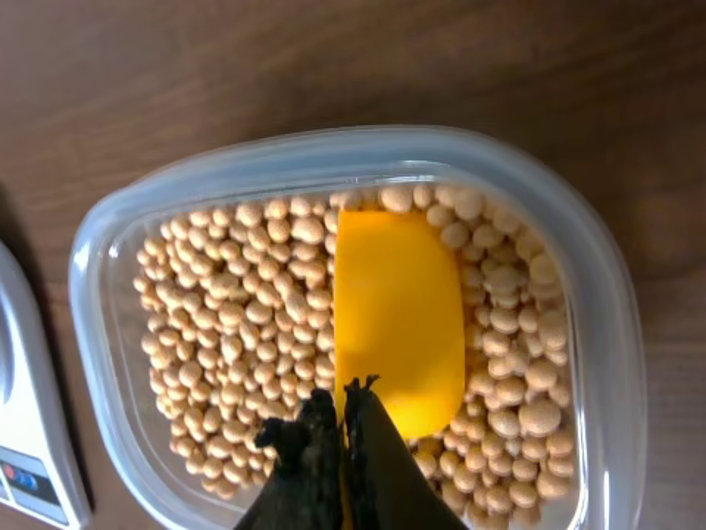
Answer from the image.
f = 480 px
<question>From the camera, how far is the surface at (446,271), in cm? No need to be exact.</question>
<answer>It's roughly 12 centimeters from the lens.</answer>
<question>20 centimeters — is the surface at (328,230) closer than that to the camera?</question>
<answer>Yes</answer>
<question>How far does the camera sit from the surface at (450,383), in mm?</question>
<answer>It's 118 millimeters away.</answer>
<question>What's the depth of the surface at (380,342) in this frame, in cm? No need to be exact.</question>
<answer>Maybe 11 centimeters.</answer>
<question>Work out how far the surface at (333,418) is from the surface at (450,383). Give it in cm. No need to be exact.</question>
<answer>Straight line: 4 centimeters.</answer>
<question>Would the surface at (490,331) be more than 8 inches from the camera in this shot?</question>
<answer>No</answer>
